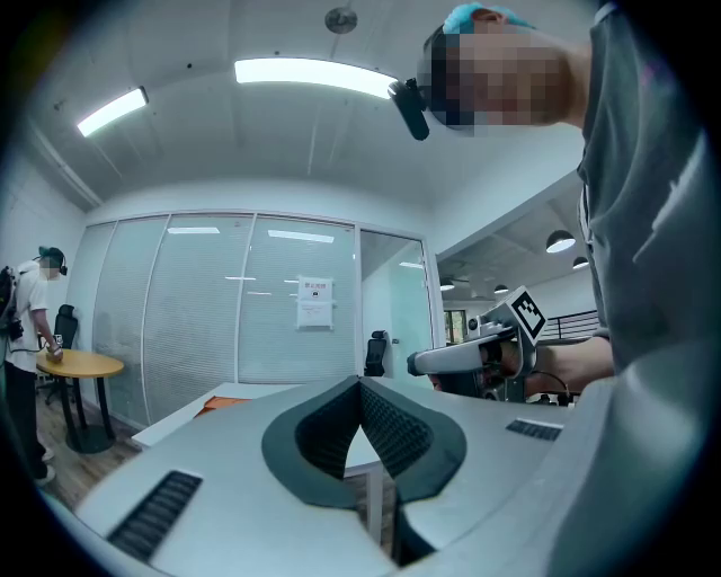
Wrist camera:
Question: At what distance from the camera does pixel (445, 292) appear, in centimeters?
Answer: 473.2 cm.

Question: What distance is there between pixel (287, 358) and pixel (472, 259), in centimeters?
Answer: 550.7 cm.

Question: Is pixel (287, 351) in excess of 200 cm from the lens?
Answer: Nope.

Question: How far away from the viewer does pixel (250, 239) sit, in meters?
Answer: 1.508 m.

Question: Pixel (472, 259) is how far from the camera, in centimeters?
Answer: 469.4 cm.

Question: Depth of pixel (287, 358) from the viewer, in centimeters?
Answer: 139.1 cm.

